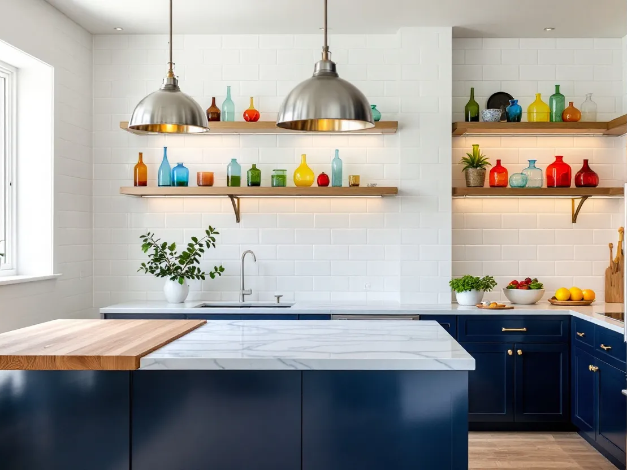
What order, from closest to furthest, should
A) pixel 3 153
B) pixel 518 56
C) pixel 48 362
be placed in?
1. pixel 48 362
2. pixel 3 153
3. pixel 518 56

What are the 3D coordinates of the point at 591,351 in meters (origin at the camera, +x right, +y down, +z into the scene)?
(1.78, 0.75, 3.95)

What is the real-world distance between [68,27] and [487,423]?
413cm

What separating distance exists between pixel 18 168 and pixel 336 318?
2409 millimetres

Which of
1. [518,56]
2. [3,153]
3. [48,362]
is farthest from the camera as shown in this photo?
[518,56]

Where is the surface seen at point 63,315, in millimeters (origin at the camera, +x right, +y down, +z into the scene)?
(-1793, 577, 4472)

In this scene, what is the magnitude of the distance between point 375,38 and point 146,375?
3.47 meters

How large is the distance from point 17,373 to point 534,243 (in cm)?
388

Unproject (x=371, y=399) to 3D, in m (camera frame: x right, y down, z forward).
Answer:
(0.21, 0.61, 2.30)

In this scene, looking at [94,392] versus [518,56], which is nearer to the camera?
[94,392]

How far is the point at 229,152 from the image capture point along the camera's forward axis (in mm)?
4938

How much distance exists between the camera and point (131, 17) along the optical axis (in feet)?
14.8

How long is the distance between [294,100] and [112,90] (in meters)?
2.97

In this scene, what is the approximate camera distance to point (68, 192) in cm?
452

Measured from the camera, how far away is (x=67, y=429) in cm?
233

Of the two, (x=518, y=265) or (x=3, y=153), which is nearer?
(x=3, y=153)

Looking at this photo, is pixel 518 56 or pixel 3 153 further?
pixel 518 56

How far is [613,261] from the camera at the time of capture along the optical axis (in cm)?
478

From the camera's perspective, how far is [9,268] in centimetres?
419

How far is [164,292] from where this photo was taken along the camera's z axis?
489 cm

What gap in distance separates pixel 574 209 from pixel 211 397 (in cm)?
362

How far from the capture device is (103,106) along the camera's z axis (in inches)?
194

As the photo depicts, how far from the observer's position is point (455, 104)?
4.92 meters
